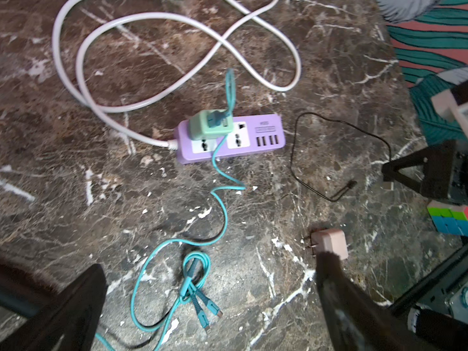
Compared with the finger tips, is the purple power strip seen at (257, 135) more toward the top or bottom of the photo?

Top

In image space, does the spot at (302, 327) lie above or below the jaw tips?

Below

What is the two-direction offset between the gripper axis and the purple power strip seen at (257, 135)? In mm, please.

Right: 67 mm; down: 32 mm

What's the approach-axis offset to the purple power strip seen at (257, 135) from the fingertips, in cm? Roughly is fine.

22 cm

